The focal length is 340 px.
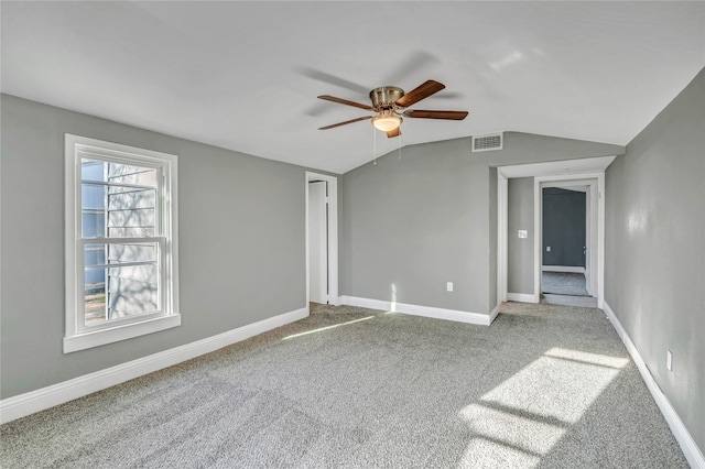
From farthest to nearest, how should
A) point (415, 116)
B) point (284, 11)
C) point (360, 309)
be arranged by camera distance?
point (360, 309) → point (415, 116) → point (284, 11)

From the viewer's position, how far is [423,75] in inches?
97.0

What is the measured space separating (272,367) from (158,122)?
2378 millimetres

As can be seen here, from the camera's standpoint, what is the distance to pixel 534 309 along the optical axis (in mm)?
5059

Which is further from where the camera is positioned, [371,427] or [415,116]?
[415,116]

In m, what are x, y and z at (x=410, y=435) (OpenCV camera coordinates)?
(0.36, 1.24, 2.07)

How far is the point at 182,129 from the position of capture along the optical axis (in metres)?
3.07

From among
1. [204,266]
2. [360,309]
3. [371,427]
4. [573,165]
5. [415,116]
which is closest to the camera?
[371,427]

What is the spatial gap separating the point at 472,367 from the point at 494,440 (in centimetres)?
108

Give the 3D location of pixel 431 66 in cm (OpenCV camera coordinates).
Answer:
(55, -117, 235)

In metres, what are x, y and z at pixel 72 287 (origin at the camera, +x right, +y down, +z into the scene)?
(-2.10, 0.40, 2.53)

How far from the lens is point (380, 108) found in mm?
2627

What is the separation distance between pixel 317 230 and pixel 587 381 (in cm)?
392

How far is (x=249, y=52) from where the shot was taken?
6.72 ft

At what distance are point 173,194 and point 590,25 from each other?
10.9 ft

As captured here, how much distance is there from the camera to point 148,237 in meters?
3.04

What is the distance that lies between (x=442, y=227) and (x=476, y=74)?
246cm

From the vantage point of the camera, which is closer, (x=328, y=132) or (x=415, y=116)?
(x=415, y=116)

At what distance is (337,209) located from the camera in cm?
538

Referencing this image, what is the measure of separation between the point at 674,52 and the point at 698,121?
423 mm

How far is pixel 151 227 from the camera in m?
3.14

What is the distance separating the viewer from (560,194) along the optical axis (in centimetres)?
891

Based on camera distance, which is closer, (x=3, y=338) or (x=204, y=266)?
(x=3, y=338)
